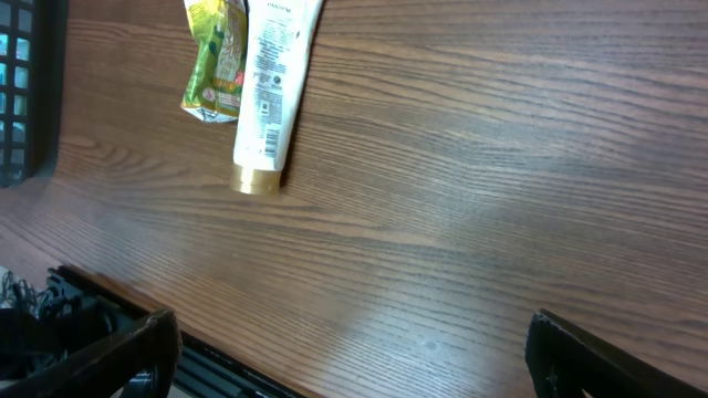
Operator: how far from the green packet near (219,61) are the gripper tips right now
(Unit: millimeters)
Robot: around 331 mm
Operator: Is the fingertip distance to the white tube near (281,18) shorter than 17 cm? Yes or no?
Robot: no
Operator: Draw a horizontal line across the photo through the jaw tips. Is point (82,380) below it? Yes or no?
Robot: yes
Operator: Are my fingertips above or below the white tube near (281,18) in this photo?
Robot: below
